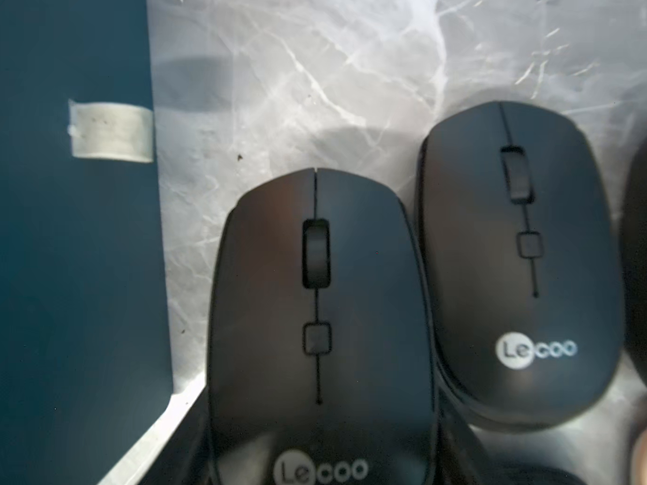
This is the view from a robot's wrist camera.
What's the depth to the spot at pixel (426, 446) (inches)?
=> about 2.9 in
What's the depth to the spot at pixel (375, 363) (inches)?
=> about 2.9 in
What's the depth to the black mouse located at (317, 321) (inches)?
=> about 3.0 in
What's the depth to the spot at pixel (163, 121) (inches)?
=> about 4.9 in
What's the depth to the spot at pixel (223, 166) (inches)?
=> about 4.8 in
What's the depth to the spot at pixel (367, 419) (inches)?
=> about 2.8 in
